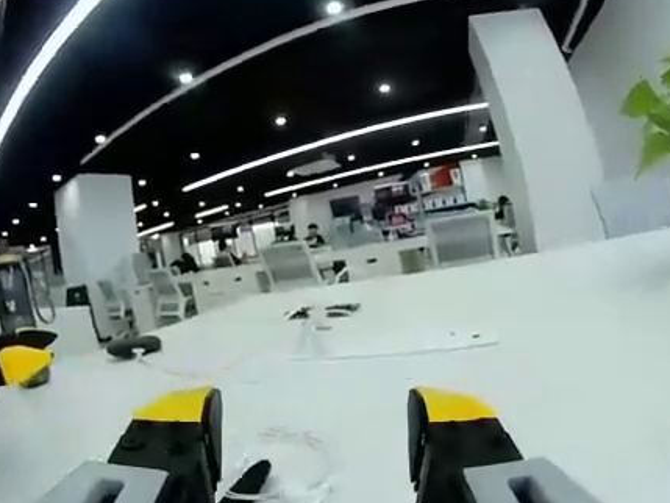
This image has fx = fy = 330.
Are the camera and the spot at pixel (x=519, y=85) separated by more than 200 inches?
no
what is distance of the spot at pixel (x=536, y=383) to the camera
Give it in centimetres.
Roughly 23 centimetres from the viewpoint.
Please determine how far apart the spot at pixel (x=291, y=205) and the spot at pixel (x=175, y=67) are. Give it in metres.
Roughly 2.64 metres.
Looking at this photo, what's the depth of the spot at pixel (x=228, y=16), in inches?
Roughly 84 inches.
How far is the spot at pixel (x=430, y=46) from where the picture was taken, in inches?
Around 114 inches.
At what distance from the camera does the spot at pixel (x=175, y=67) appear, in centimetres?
Its depth is about 261 centimetres.
